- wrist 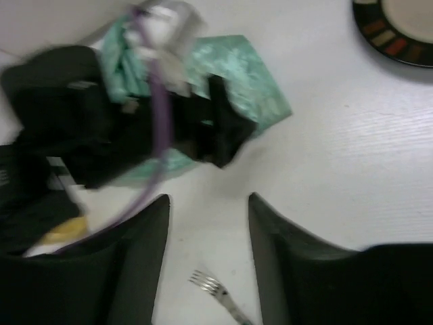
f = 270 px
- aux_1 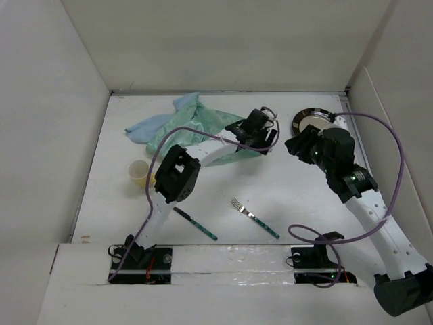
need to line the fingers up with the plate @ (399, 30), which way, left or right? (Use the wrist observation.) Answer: right
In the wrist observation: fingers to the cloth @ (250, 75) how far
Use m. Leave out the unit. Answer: 0.306
